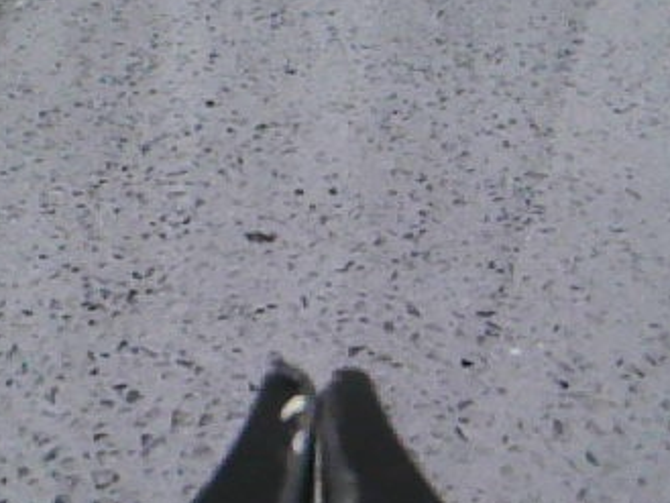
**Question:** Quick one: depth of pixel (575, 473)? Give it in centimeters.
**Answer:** 16.9 cm

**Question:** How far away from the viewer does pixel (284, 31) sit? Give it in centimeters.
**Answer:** 26.6 cm

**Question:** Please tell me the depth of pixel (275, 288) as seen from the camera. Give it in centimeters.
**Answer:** 19.3 cm

